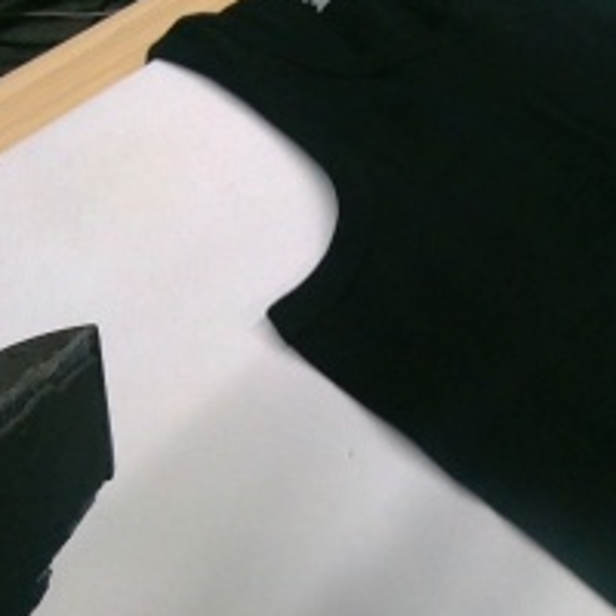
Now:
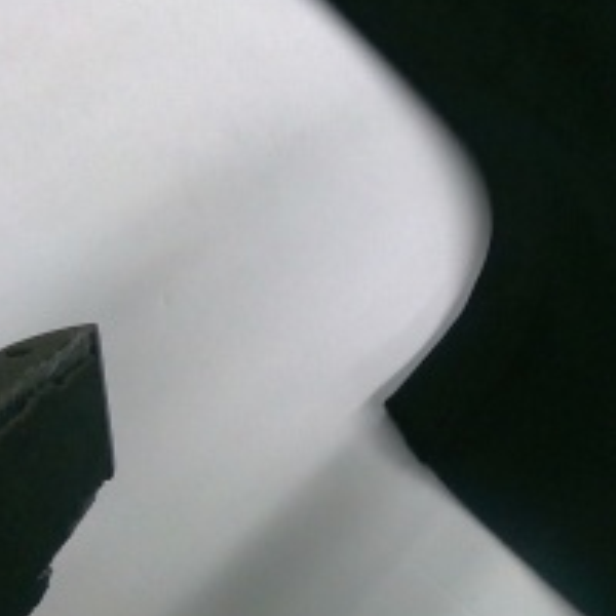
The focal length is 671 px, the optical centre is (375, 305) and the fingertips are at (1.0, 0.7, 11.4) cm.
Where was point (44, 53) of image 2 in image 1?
[87, 159]
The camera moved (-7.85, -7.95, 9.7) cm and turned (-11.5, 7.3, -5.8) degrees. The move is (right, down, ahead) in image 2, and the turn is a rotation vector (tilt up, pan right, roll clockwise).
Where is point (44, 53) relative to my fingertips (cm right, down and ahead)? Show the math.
In image 1: (87, 159)
Lens distortion: small
With the camera's turn undone = (87, 159) rotated by (11.5, -7.3, 5.8) degrees = (-21, -45)
Shift in y = -45 - 53 = -98 px
Pixels from centre = -45 - 305 = -350 px
Depth = (focal length * move down - pixels from centre * move ahead) / shift = (671 * (-7.95) - (-350) * 9.7) / (-98) = (-5334.45 - (-3395)) / (-98) = -1939.45 / (-98) = 19.8 cm
Right of the camera = (x - centre x) * depth / focal length = (44 - 375) * 19.8 / 671 = -9.8 cm
Down from the camera = (y - centre y) * depth / focal length = (53 - 305) * 19.8 / 671 = -7.4 cm
From the fingertips = (right, down, depth) - fingertips = (-9.8, -7.4, 19.8) - (1.0, 0.7, 11.4) = (-10.8, -8.1, 8.4) cm
Between the fingers? no
